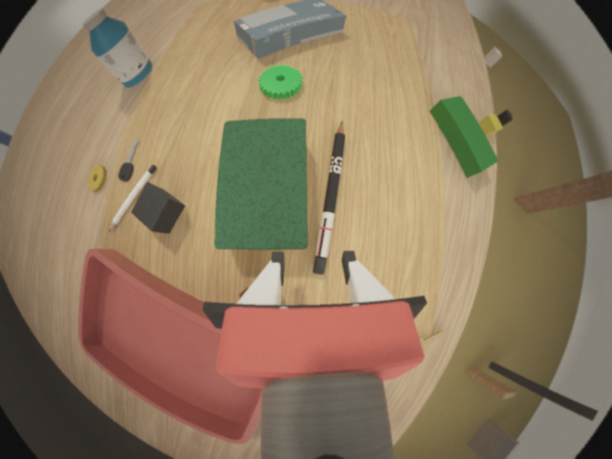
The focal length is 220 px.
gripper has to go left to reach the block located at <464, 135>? No.
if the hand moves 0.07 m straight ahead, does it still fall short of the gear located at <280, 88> Yes.
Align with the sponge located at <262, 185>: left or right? Left.
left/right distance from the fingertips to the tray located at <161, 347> 15.5 cm to the left.
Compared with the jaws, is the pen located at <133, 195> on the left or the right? Left.
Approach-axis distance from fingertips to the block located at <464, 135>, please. 10.2 cm.
